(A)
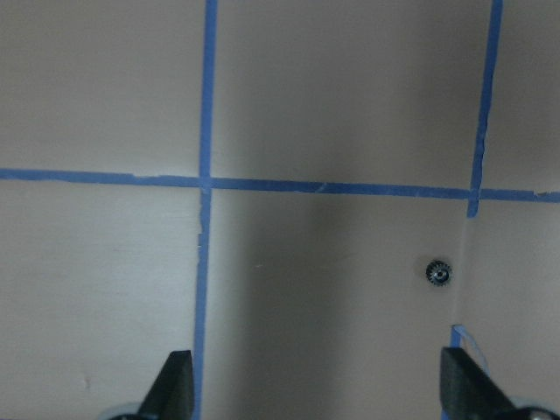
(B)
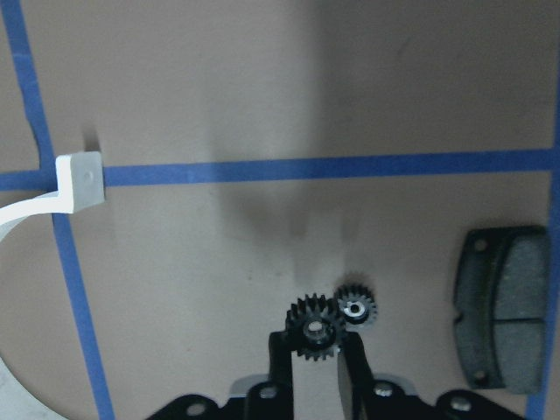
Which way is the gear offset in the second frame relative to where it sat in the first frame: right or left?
Left
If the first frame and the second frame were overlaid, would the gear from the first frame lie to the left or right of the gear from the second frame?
Right
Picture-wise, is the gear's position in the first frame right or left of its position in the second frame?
Right
